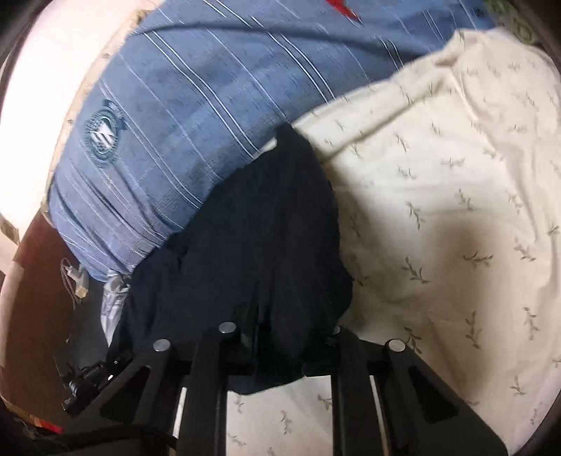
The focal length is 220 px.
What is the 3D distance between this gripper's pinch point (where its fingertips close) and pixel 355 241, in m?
0.096

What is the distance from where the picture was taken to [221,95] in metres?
0.307

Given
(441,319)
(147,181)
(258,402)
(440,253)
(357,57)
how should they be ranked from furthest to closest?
(147,181) → (357,57) → (258,402) → (440,253) → (441,319)

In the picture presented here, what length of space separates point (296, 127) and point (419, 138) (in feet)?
0.640

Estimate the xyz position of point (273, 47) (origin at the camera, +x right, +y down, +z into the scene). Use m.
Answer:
(-0.007, -0.296, 0.254)

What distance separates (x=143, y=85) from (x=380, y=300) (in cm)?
50.3

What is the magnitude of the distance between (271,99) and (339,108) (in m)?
0.111

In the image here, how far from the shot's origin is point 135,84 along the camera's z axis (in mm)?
284

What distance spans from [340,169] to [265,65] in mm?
221

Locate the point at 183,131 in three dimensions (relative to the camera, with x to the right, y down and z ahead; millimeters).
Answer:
(-175, -185, 341)

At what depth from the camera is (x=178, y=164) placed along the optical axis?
37.3 cm

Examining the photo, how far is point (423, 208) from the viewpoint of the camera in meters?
0.155

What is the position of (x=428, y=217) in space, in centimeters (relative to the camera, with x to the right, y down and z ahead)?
(12.7, -1.2, 14.9)

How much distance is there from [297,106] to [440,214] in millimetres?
271

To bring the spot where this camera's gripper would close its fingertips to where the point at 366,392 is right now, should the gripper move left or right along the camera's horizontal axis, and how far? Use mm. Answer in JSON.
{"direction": "right", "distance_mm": 25}

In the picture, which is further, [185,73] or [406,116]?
[185,73]

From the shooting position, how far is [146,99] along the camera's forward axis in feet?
0.998

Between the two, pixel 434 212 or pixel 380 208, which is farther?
pixel 380 208

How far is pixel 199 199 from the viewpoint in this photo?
1.355ft

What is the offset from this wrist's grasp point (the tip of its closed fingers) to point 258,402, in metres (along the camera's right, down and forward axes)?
(-0.019, 0.126, 0.027)

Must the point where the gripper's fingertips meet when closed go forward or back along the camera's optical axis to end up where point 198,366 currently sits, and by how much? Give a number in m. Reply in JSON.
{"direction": "back", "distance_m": 0.073}

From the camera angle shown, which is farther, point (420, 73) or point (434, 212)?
point (420, 73)

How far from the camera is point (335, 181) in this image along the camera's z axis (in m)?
0.234

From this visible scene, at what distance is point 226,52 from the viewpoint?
0.262m

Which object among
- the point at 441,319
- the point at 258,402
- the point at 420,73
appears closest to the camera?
the point at 441,319

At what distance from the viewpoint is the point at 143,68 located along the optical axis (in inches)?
10.57

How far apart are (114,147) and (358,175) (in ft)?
1.597
